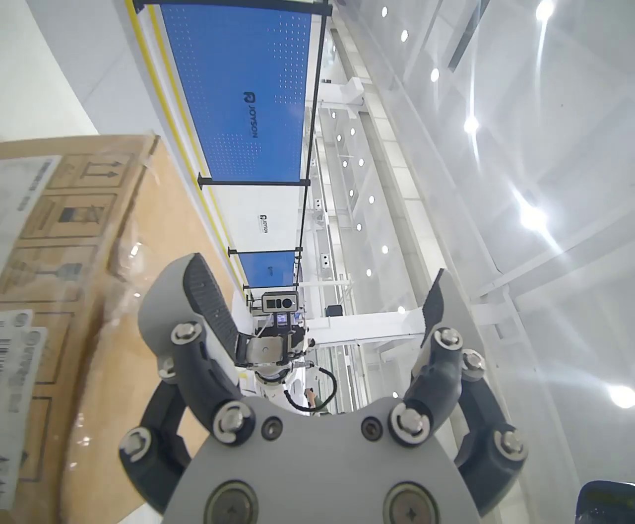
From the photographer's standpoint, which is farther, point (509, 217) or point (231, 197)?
point (509, 217)

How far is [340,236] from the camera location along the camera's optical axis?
7.663 meters

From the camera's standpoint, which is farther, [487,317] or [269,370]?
[487,317]

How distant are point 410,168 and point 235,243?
201.87 inches

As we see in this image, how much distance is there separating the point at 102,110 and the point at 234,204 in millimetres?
1641

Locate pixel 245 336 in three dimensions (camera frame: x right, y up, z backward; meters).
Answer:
(-0.121, -0.117, -0.367)

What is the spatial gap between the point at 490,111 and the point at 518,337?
4245 millimetres

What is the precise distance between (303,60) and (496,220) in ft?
14.671

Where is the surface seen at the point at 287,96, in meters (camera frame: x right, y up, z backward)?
(-0.274, 1.282, -1.787)

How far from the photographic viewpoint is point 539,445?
11.895 ft

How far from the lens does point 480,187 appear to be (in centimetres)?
464.8

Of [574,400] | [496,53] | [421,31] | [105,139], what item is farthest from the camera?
[421,31]

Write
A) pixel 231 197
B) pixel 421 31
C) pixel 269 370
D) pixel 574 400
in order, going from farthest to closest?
pixel 421 31, pixel 574 400, pixel 231 197, pixel 269 370

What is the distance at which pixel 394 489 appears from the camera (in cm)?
4.9

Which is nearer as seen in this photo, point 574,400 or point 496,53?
point 574,400

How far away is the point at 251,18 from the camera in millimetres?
1377

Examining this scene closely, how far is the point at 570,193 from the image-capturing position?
3.227m

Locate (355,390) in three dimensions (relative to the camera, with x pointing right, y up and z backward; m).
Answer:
(0.898, -3.584, -6.545)

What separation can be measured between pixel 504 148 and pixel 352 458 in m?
5.628

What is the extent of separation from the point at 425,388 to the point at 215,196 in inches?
114.09

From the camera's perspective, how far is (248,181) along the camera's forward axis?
2.450 meters

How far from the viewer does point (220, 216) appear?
9.487 feet

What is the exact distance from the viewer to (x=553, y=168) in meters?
3.399
